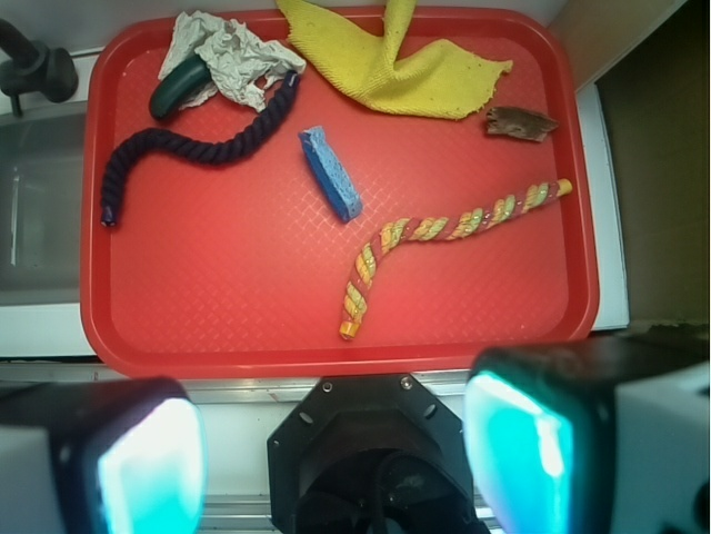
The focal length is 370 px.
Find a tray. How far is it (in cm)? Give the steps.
Position in the image: (223, 313)
Edge pixels: (83, 206), (585, 180)
Apparent size = √((585 - 83)² + (206 - 180)²) = 503 px
Real size ≈ 41.3 cm
Depth = focal length · real size / apparent size = 370 · 41.3 / 503 = 30.4 cm
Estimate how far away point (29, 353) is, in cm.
29.0
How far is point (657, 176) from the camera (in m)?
0.267
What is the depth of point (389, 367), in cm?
27.8
